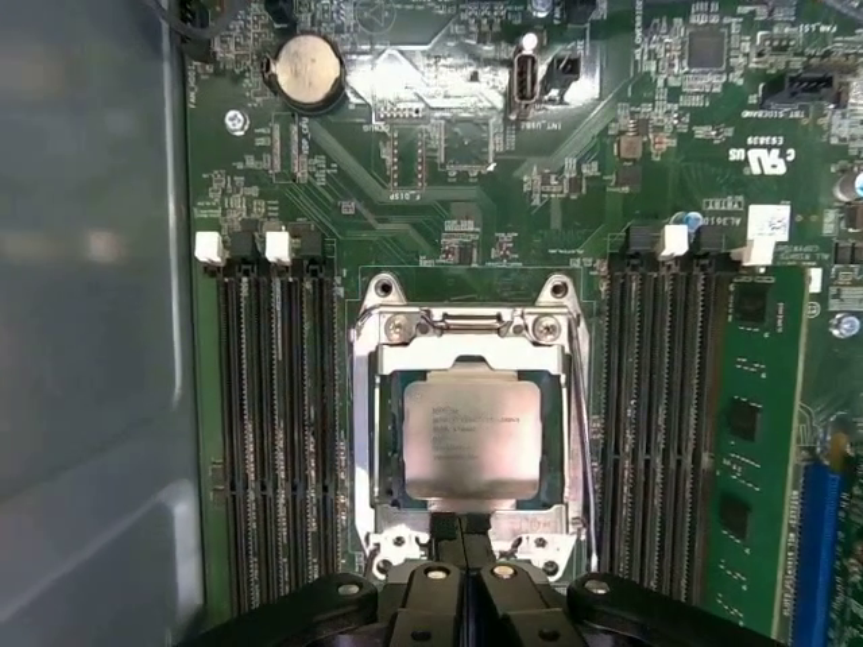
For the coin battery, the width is 24 mm.
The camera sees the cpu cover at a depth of 176 mm.
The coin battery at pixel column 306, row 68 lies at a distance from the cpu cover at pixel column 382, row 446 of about 120 mm.
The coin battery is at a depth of 160 mm.
